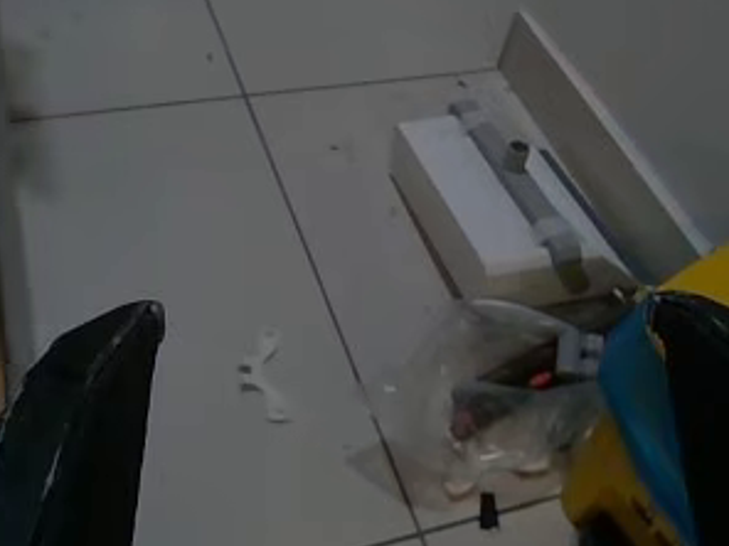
camera range to the spot at (x=286, y=293): 1.103 m.
more distant: the spot at (x=624, y=402) or the spot at (x=326, y=382): The spot at (x=326, y=382).
the spot at (x=257, y=333) depth: 1.063 m.
farther of the spot at (x=656, y=470) and the spot at (x=545, y=522): The spot at (x=545, y=522).
distance from camera to the spot at (x=309, y=173): 1.226 m.
